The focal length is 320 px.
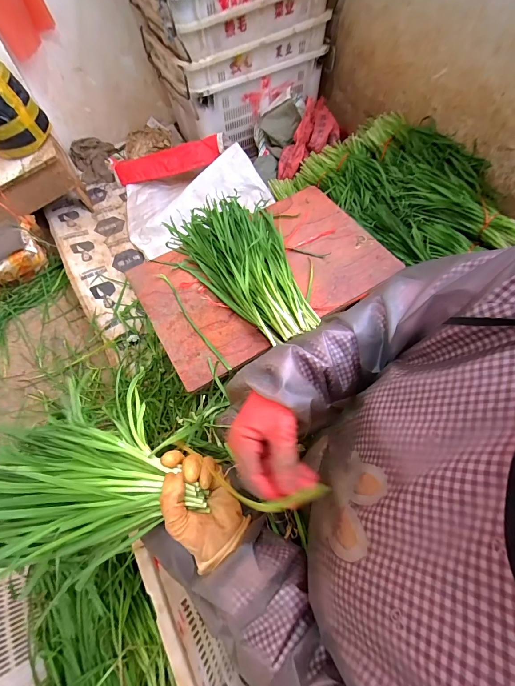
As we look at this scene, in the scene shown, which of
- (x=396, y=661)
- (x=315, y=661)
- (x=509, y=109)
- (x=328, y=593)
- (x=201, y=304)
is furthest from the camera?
(x=509, y=109)

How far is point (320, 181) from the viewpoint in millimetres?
1326

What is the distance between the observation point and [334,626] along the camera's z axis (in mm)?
257

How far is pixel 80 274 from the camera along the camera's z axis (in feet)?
4.167

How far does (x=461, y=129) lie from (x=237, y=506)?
4.911 ft

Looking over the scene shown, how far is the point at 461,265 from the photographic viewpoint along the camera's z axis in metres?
0.332

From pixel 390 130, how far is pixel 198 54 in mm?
844

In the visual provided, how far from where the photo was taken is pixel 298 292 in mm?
732

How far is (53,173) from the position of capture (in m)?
1.326

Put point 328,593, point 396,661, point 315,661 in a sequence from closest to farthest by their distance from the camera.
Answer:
point 396,661 → point 328,593 → point 315,661

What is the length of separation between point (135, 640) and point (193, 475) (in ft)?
2.112

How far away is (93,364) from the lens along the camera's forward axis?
1.130m

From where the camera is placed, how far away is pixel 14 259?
1242 mm

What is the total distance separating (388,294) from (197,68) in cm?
138.1

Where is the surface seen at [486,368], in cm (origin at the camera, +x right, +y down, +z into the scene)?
(17.1, 1.9, 23.6)

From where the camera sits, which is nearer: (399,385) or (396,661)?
(396,661)

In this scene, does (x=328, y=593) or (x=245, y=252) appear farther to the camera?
(x=245, y=252)

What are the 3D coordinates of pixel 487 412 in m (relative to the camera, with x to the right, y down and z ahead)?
(0.160, 0.049, 0.220)

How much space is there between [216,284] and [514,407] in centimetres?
65.6

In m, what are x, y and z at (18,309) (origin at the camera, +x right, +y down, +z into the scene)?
(-0.991, -0.141, 1.308)

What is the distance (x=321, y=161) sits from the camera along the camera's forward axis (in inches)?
55.16

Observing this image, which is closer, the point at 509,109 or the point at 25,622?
the point at 25,622

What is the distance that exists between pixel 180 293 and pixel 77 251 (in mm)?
838
